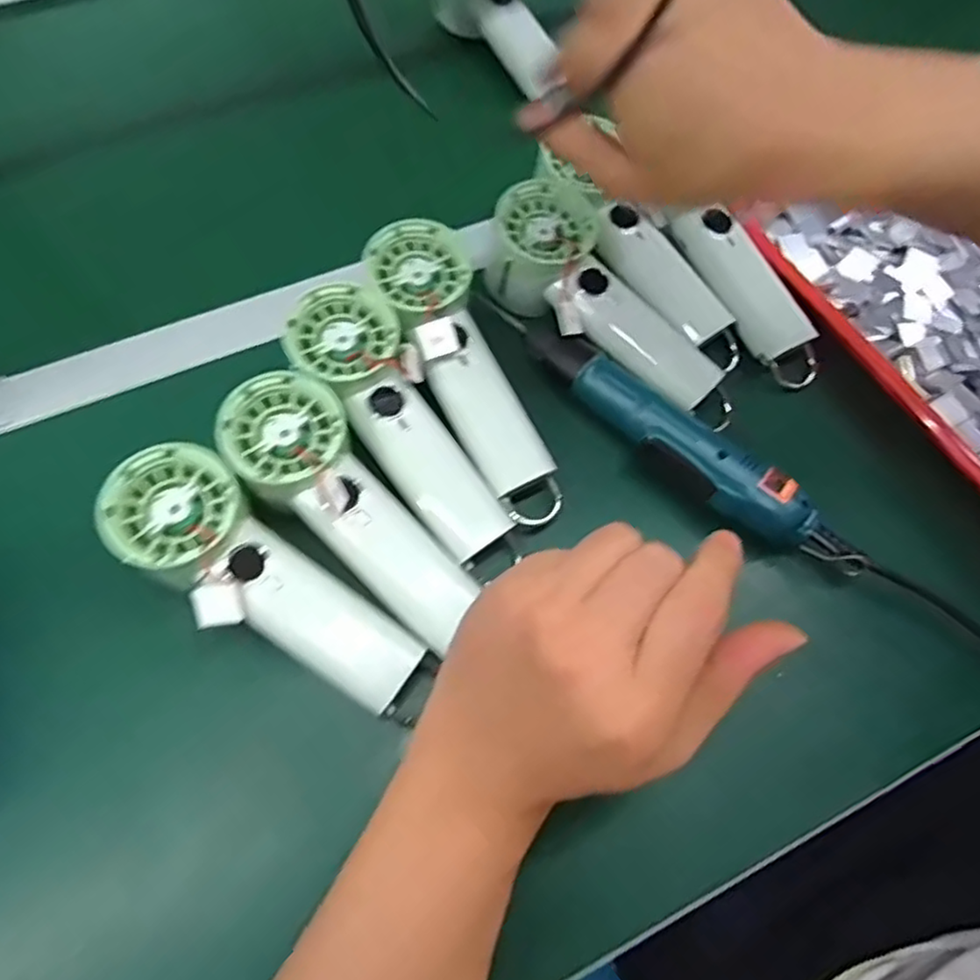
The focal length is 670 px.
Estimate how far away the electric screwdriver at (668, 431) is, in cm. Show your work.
Edges: (511, 323), (869, 562)
Actual span across the view ≈ 25.6 cm
Span in the image = √((869 - 511)² + (562 - 323)²) = 430 px
Depth = focal length × actual span / span in the image = 670 × 25.6 / 430 = 39.9 cm
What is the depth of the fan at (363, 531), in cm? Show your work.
Edges: (237, 386), (466, 614)
Actual span across the view ≈ 17.1 cm
Span in the image = √((466 - 237)² + (614 - 386)²) = 323 px
Depth = focal length × actual span / span in the image = 670 × 17.1 / 323 = 35.5 cm
